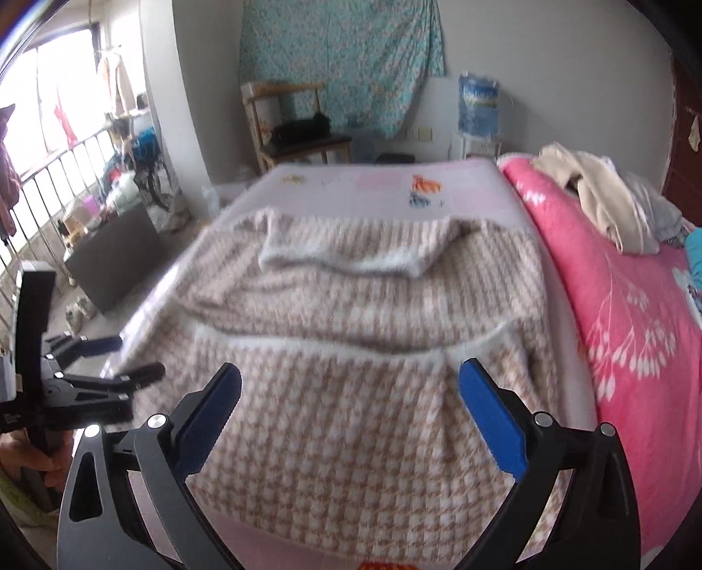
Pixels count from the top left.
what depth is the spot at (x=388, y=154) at roughly 1540 millimeters
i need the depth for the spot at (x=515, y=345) roughly 189 millimeters
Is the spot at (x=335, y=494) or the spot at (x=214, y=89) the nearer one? the spot at (x=335, y=494)
